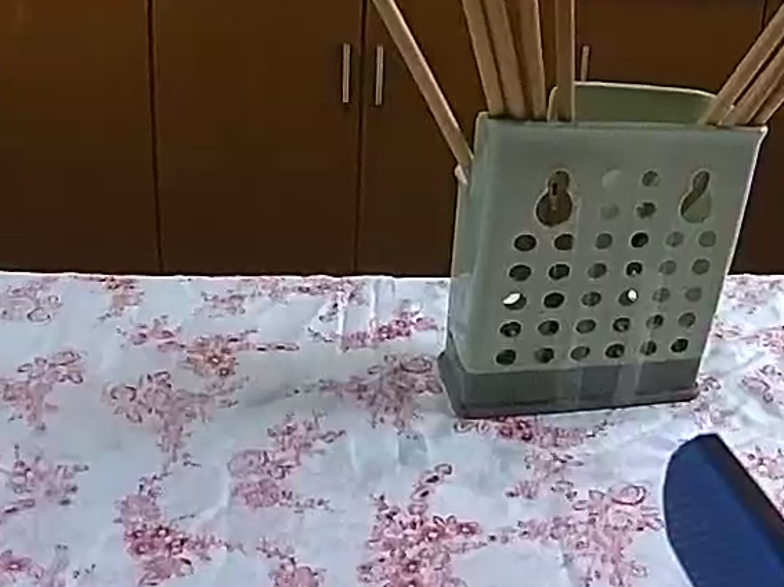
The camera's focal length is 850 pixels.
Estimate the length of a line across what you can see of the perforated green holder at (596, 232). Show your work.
Actual size: about 15.4 cm
Edge pixels: (583, 408), (619, 84)
Apparent size = sqrt((619 - 583)^2 + (408 - 84)^2) = 326 px
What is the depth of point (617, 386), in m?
0.385
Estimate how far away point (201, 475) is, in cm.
33.9
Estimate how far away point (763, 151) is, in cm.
156.8
